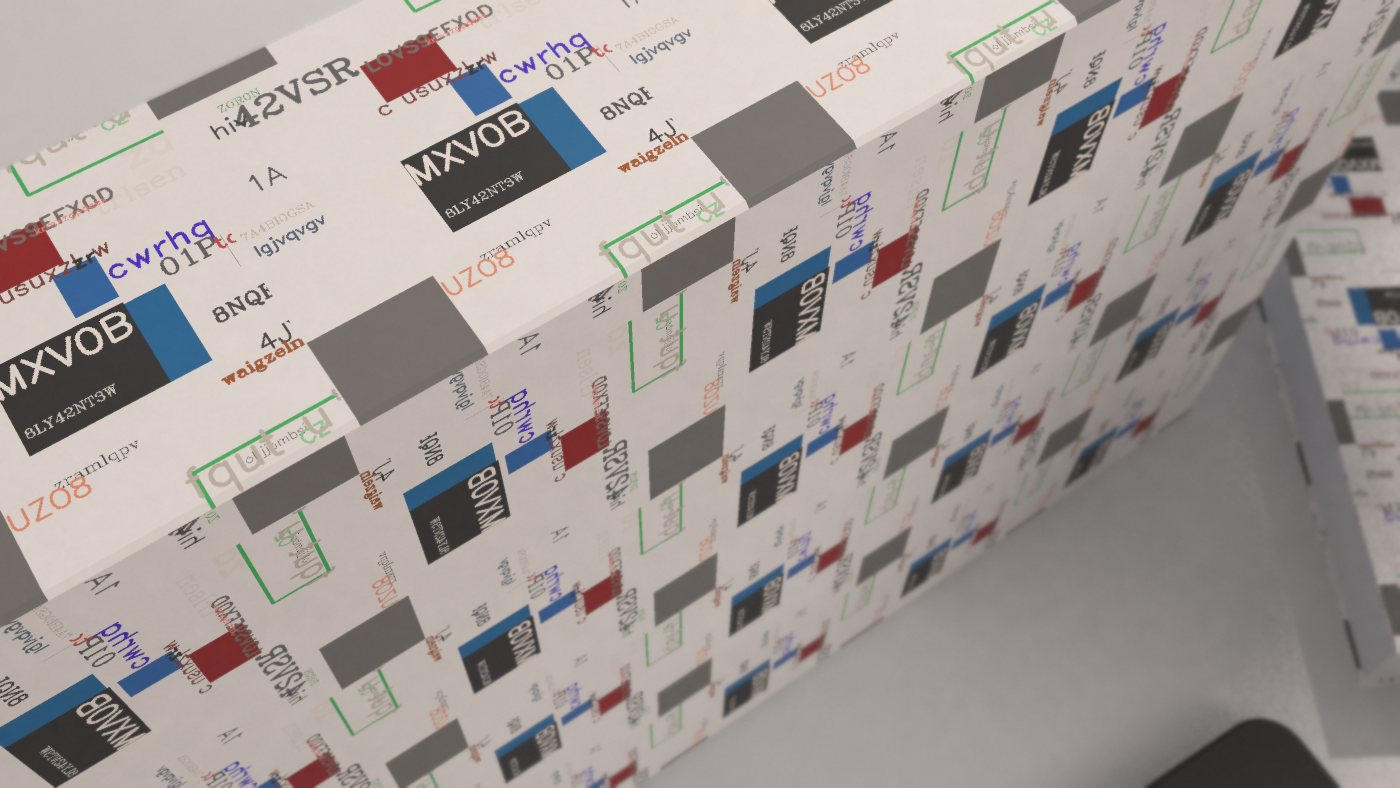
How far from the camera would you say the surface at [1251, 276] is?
Along the camera's viewing axis, the surface at [1251, 276] is 13.7 in out.
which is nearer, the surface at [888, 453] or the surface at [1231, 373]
Of the surface at [1231, 373] and the surface at [888, 453], the one nearer the lens is the surface at [888, 453].
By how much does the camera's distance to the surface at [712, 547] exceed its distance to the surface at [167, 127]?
The depth gap between the surface at [167, 127] and the farther surface at [712, 547] is 3.1 in.
